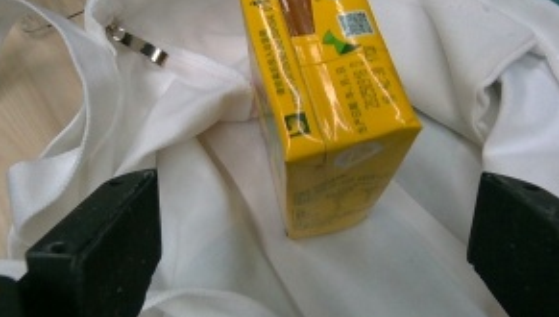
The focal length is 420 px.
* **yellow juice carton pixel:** column 329, row 95
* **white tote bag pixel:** column 185, row 210
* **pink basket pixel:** not found
